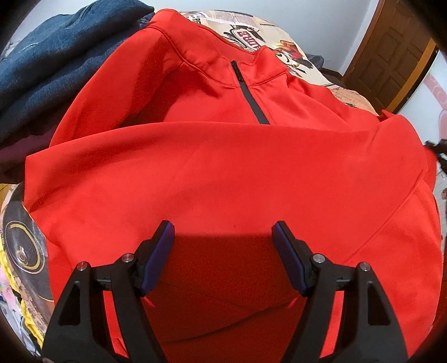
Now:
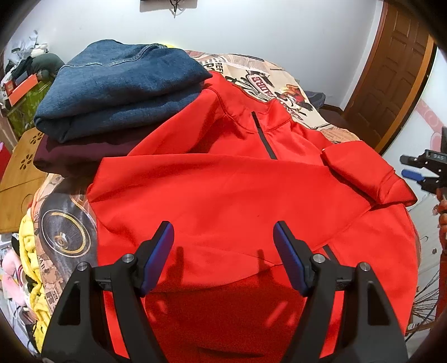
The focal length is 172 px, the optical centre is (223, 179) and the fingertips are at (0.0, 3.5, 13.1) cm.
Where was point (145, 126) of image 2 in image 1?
[66, 101]
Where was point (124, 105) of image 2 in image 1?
[39, 83]
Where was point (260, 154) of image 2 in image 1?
[243, 117]
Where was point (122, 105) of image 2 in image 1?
[37, 84]
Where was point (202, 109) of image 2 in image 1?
[135, 56]
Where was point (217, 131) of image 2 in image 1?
[174, 88]
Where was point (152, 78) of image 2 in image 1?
[64, 35]
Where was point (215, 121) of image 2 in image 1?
[166, 73]
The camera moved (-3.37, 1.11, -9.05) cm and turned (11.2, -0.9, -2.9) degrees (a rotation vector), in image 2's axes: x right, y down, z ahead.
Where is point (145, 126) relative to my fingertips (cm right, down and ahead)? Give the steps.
Same point in image 1: (66, 101)
Lens distortion: too large to triangulate
Estimated depth ≈ 19.2 cm
Right of the camera ≈ -9.8 cm
Down from the camera ≈ -6.7 cm
Offset = (right, down, depth) − fingertips = (-9.8, -6.7, 19.2) − (0.0, 3.5, 13.1) = (-9.8, -10.2, 6.1) cm
Between the fingers? no
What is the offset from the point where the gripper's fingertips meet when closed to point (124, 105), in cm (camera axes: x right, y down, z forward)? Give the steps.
Same point in image 1: (39, 83)
Lens distortion: too large to triangulate
Estimated depth ≈ 16.4 cm
Right of the camera ≈ -11.8 cm
Down from the camera ≈ -8.8 cm
Offset = (right, down, depth) − fingertips = (-11.8, -8.8, 16.4) − (0.0, 3.5, 13.1) = (-11.8, -12.3, 3.3) cm
Between the fingers? no
